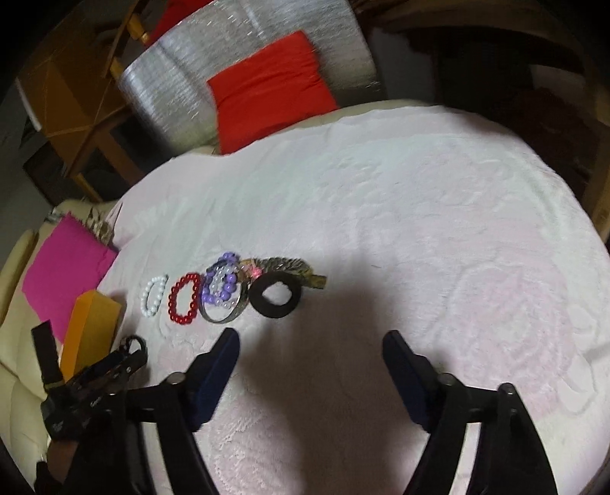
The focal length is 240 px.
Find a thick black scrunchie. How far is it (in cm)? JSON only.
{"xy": [270, 310], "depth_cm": 19.4}
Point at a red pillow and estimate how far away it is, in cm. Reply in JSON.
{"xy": [276, 88], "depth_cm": 56.7}
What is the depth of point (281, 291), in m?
0.205
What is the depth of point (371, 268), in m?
0.185
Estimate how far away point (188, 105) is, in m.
0.729
